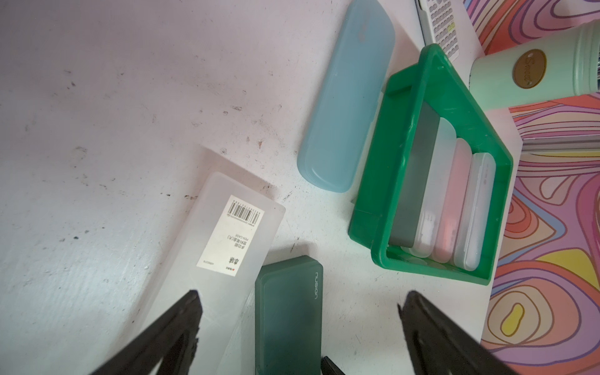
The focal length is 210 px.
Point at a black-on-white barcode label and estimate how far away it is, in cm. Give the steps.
Position in the image: (230, 240)
Endpoints: (213, 230), (248, 246)
Apparent size = √((248 - 213)² + (246 - 230)²) = 38 px
Real size ≈ 3.1 cm
Depth = focal length · real size / apparent size = 210 · 3.1 / 38 = 17.1 cm
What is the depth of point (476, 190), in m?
0.40
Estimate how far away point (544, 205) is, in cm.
63.7
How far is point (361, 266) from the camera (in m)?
0.29
